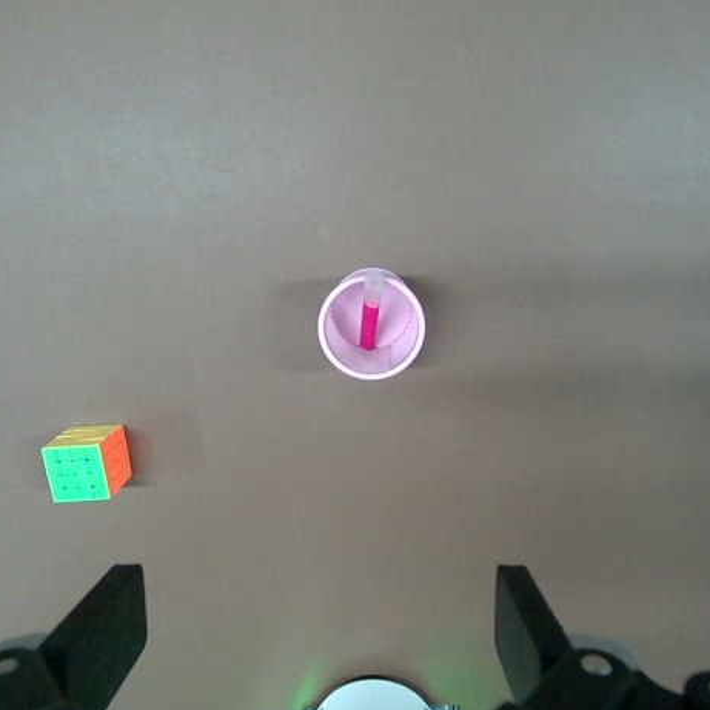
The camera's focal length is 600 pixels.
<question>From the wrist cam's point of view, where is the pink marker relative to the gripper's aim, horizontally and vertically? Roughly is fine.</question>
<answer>Right 2 cm; up 11 cm</answer>
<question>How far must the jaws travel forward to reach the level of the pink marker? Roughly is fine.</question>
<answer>33 cm</answer>
